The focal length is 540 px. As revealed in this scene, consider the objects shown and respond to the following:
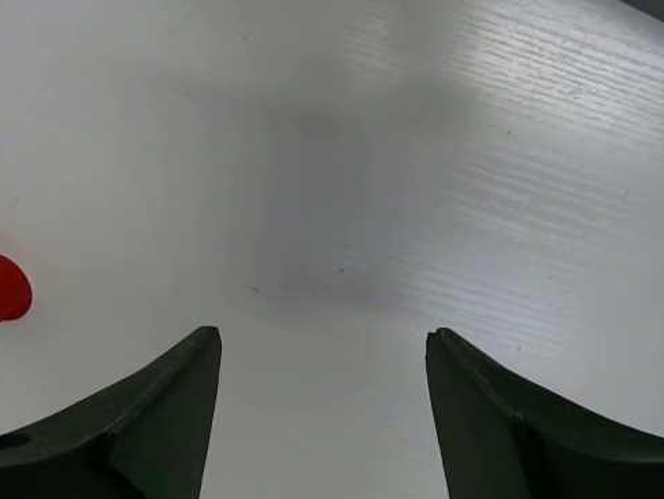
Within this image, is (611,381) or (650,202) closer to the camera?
(650,202)

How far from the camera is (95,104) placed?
0.756 feet

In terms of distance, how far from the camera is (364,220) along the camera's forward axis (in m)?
0.231

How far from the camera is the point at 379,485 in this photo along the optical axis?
284 millimetres

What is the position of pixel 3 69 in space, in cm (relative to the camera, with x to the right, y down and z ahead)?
(-14.2, -7.8, 23.1)

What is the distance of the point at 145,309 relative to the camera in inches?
10.45

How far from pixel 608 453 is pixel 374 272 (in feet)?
0.582

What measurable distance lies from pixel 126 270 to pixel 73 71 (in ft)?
0.300

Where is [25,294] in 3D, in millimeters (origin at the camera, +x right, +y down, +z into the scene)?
(-155, 22, 269)

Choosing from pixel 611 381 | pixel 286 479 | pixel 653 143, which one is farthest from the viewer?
pixel 286 479

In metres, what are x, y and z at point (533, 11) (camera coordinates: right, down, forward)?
(0.072, -0.085, 0.193)

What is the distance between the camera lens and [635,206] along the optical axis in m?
0.211

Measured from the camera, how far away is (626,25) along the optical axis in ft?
0.622

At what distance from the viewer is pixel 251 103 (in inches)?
8.66

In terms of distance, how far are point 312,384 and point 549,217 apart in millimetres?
135

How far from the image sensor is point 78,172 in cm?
24.3

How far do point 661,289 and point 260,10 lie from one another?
0.647 feet

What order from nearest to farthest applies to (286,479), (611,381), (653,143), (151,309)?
(653,143)
(611,381)
(151,309)
(286,479)

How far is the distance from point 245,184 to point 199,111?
3.5cm

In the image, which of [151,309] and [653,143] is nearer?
[653,143]

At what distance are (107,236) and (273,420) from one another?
12.4 centimetres

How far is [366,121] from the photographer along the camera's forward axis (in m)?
0.216

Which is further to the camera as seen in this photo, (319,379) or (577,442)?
(319,379)
